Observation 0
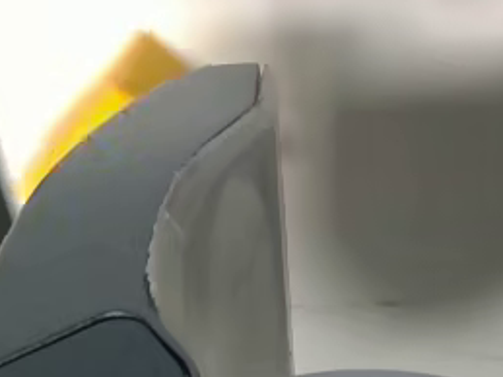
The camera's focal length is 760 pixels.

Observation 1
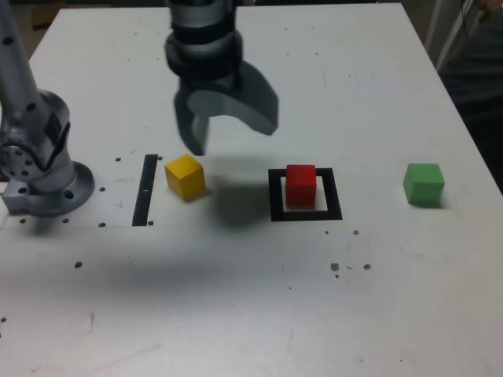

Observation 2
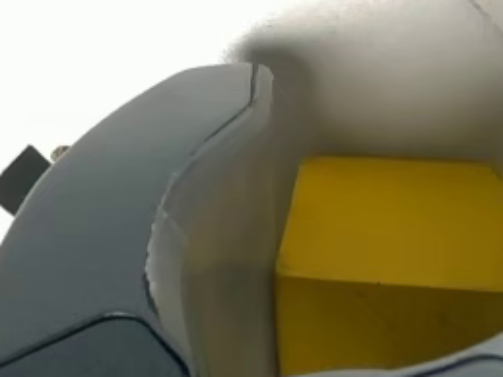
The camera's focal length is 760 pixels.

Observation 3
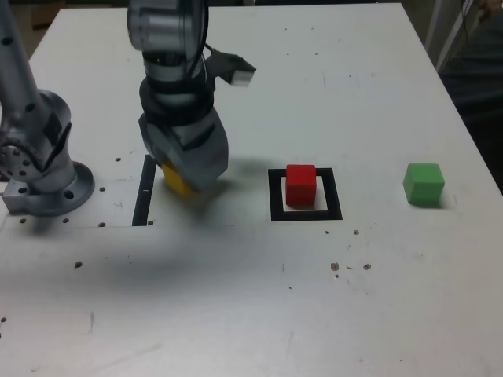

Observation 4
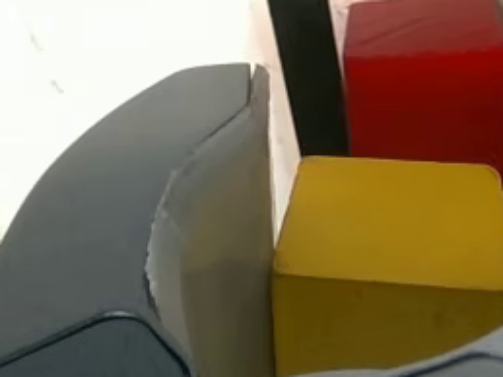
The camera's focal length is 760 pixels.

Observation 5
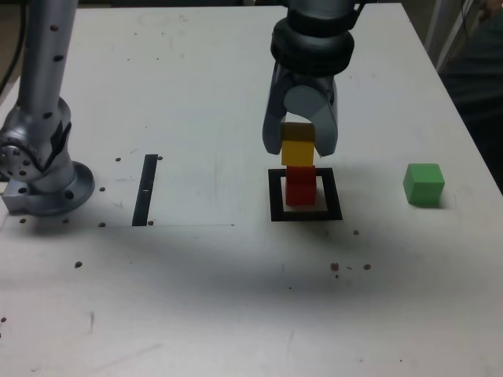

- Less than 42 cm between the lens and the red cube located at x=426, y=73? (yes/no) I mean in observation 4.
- yes
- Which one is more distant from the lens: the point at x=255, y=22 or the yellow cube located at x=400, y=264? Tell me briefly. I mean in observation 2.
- The point at x=255, y=22 is deeper.
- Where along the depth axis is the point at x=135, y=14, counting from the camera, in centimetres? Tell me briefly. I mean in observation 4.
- It's 23.1 cm away.
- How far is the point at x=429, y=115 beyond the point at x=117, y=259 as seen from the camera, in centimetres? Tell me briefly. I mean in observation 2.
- The point at x=429, y=115 sits 6.8 cm further back.
